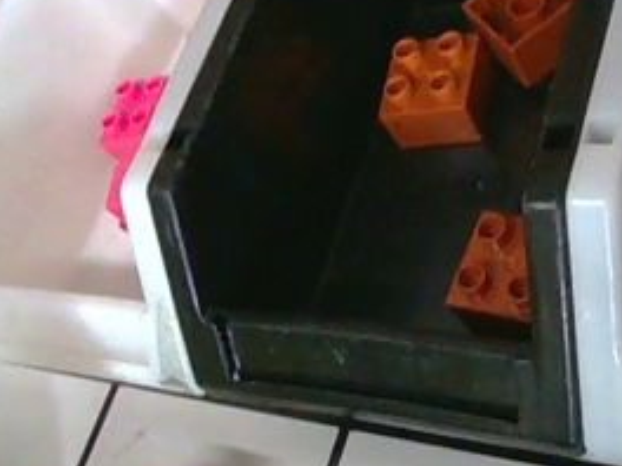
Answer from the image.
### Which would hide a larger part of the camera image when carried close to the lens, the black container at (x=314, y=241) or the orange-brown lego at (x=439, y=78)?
The black container.

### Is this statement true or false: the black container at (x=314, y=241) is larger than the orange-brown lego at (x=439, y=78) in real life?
True.

